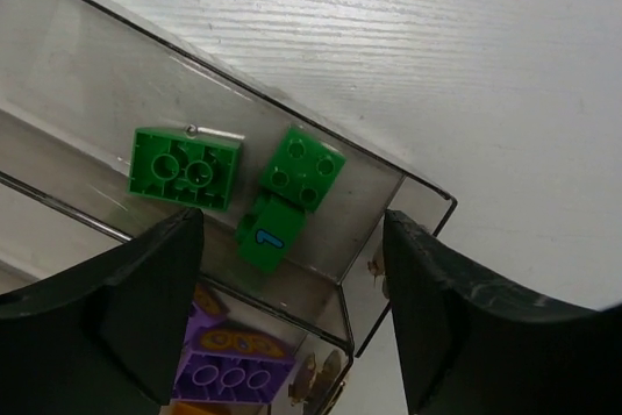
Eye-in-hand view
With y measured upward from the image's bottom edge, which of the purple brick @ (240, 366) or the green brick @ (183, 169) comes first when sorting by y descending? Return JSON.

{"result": "the green brick"}

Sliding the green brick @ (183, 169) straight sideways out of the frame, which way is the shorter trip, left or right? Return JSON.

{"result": "left"}

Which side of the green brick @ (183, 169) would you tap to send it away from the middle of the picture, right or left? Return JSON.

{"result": "right"}

